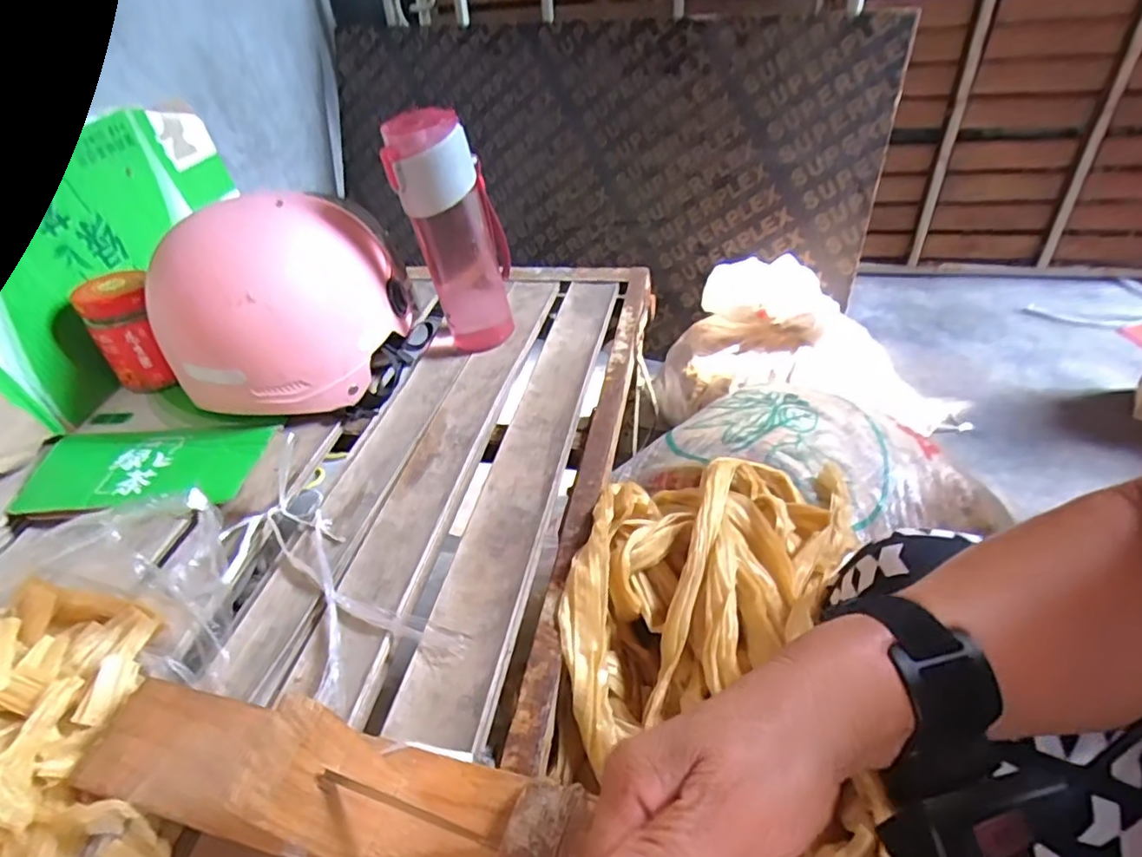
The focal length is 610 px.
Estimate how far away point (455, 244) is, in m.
0.548
